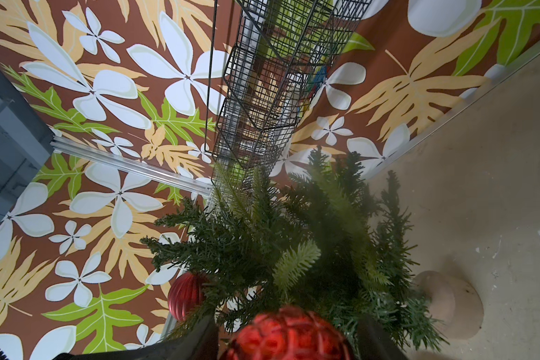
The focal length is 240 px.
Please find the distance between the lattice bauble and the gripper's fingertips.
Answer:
I estimate 2.5cm.
